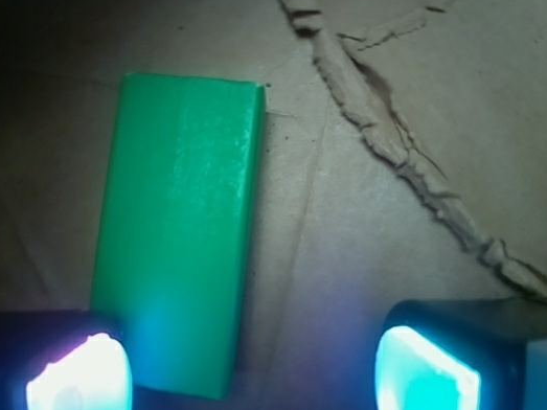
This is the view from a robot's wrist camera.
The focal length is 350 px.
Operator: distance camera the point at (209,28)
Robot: About 0.081 meters
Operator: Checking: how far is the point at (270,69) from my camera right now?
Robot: About 0.080 meters
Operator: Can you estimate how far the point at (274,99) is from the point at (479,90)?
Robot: About 0.047 meters
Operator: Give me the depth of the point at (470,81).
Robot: About 0.081 meters
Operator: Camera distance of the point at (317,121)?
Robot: About 0.081 meters
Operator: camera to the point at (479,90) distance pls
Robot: About 0.081 meters
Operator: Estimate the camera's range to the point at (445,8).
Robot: About 0.083 meters
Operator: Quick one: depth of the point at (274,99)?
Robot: About 0.080 meters
